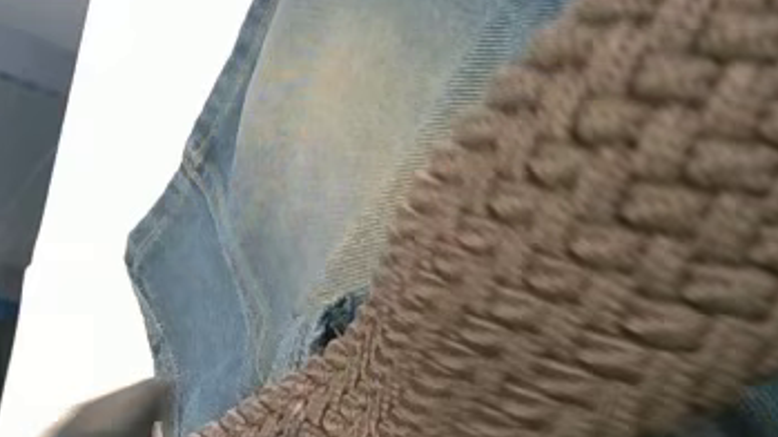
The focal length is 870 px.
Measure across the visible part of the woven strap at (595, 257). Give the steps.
Physical span ≈ 3.2 cm
Opposite edges: (498, 76), (682, 420)
Span in pixels = √((682 − 498)² + (420 − 76)²) = 390 px
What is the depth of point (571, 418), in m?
0.07
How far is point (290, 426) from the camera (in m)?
0.11
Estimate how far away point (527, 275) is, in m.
0.07
